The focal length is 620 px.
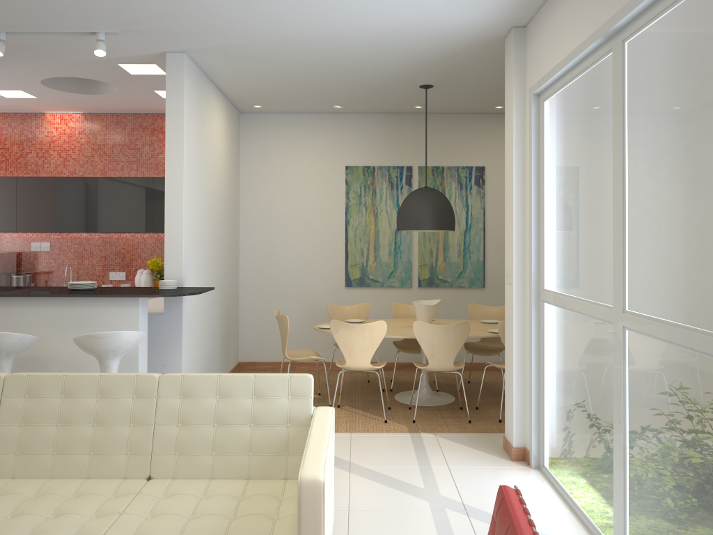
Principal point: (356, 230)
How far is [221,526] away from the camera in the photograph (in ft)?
8.25

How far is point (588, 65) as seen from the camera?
3.47m

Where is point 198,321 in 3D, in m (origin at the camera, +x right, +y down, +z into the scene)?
(-1.46, 0.83, 5.66)

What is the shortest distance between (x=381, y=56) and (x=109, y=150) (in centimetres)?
408

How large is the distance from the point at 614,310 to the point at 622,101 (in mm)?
1037

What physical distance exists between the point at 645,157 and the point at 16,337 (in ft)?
12.8

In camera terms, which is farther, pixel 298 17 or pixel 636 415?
pixel 298 17

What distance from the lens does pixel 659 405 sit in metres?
2.66

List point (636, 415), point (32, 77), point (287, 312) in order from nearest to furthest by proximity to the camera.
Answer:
point (636, 415) < point (32, 77) < point (287, 312)

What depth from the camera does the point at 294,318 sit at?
7644 millimetres

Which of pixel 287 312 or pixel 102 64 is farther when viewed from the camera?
pixel 287 312

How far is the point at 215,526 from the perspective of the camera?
8.24 feet

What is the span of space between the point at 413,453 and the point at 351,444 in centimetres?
51

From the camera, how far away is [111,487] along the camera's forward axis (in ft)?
9.50

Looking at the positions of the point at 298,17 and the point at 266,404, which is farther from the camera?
the point at 298,17

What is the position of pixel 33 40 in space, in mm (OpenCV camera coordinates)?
(-2587, -1522, 4931)

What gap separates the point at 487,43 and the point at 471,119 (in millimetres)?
2745

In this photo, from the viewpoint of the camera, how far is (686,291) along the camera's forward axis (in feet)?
8.02

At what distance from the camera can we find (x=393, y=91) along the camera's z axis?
6.58m

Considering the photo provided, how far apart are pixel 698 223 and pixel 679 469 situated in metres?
1.00

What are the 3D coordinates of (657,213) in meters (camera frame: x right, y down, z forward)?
(1.31, -0.08, 2.68)

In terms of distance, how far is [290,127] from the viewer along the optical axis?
7677 millimetres

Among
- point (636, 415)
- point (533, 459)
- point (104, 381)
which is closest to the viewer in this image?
point (636, 415)
